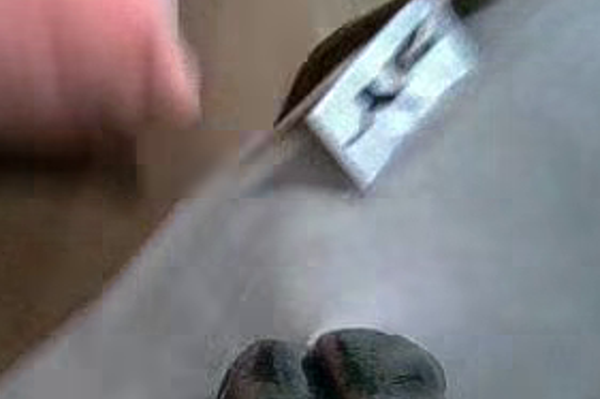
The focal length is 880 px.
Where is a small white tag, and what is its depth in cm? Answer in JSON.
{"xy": [421, 54], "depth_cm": 12.9}
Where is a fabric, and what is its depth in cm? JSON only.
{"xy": [596, 216], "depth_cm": 13.7}
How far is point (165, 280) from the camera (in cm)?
13.3
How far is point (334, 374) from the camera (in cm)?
8.7
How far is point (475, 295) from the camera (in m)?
0.131
